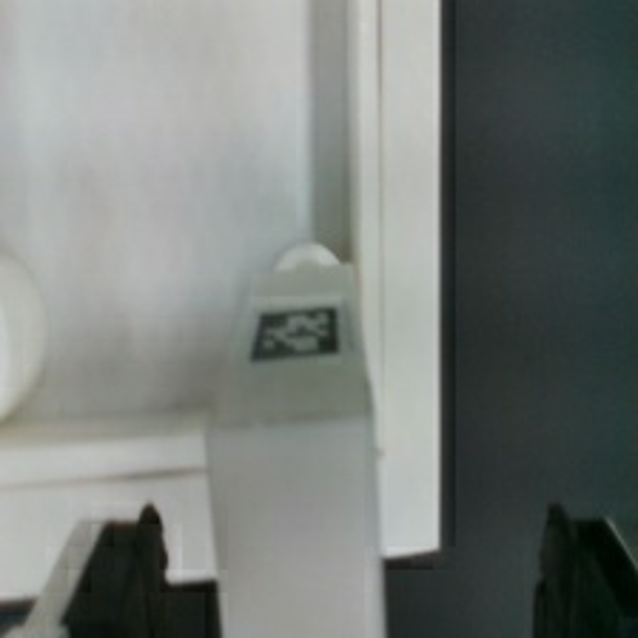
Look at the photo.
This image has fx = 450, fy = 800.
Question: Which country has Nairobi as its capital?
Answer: Kenya

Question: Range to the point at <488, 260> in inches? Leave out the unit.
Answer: 8

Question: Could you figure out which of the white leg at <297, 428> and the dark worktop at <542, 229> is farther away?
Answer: dark worktop

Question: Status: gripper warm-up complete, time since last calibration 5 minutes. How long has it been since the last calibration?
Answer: It has been 5 minutes since the last calibration.

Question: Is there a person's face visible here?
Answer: No, there isn't one.

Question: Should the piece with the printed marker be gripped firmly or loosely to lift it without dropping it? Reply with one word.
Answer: Firmly

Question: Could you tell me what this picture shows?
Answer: A pale, blocky piece bearing a black-and-white square marker stands by a white framed panel, with a dark surface to the right and gripper fingers at the bottom corners.

